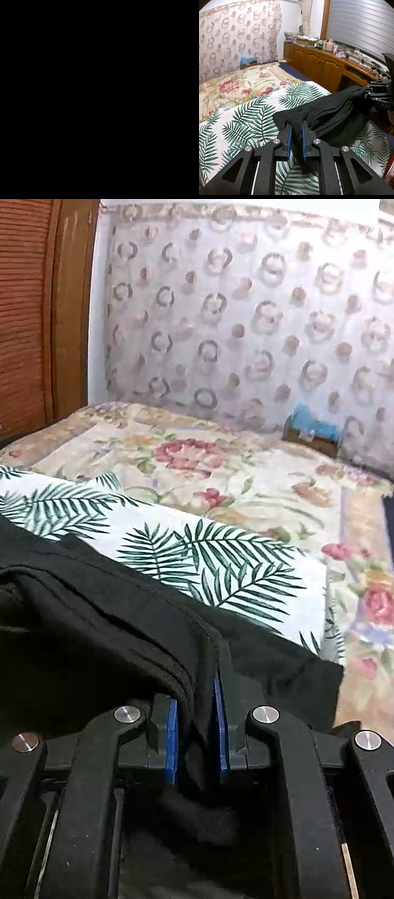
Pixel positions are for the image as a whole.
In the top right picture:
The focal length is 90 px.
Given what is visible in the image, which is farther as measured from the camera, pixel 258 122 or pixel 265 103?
pixel 265 103

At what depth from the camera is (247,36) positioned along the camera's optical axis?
4.052 feet

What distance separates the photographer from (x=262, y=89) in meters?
0.76

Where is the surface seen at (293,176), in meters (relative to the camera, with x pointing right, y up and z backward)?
(-0.005, -0.151, -0.129)

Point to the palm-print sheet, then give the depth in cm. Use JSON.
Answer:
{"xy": [239, 127], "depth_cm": 19.4}

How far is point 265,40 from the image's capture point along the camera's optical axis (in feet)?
4.90

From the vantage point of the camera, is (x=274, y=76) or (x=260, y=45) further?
(x=260, y=45)

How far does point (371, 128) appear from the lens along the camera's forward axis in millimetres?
216

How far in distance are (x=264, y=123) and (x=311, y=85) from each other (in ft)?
0.79

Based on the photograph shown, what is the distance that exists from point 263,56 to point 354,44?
1.71 metres

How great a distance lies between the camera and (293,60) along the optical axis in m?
1.71

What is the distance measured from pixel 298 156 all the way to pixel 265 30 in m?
1.97

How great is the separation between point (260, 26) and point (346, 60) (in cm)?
161.0

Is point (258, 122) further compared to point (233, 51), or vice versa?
point (233, 51)

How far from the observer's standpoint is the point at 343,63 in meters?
1.00

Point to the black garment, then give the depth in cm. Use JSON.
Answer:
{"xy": [329, 114], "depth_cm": 13.0}

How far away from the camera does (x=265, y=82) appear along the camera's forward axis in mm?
837

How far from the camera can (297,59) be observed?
5.279 ft

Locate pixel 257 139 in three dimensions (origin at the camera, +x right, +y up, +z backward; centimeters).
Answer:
(-8.9, -9.5, -18.2)
